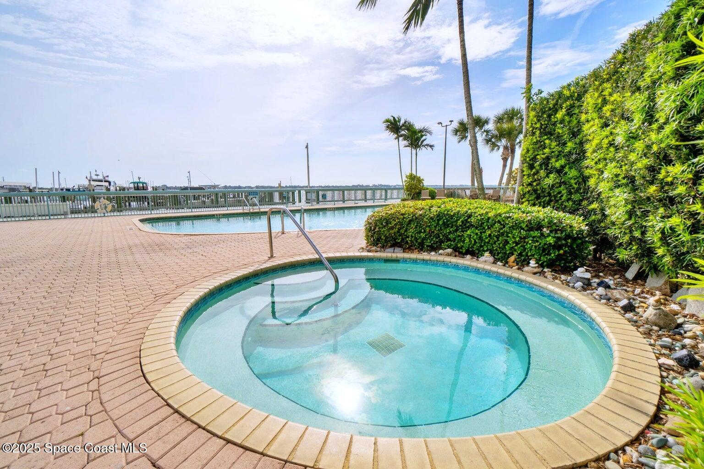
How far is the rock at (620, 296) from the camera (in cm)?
296.3
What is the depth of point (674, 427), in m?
1.32
